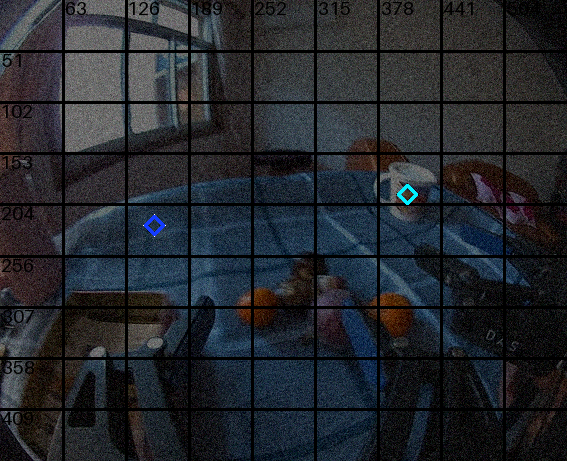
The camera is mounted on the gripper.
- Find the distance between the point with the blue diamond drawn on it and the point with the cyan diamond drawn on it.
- They're about 45.2 centimeters apart.
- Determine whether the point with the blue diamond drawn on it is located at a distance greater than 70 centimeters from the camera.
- No
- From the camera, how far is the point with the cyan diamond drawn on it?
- It's about 34.1 centimeters away.
